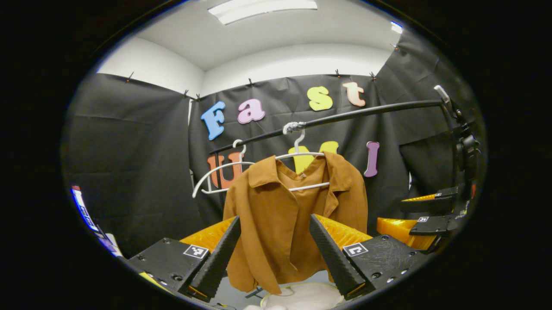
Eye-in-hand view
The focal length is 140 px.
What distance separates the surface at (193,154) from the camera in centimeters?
98.9

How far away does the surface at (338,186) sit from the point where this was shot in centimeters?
30.5

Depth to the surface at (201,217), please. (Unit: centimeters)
88.4

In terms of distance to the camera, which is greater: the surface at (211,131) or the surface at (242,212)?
surface at (211,131)

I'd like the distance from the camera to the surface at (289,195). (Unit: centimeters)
30.0

